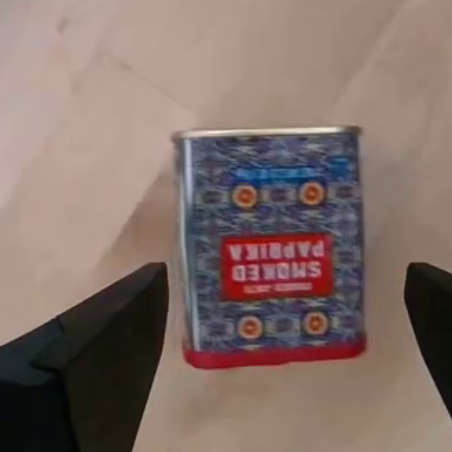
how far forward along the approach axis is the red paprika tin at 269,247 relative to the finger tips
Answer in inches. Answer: Estimated 1.5 inches.
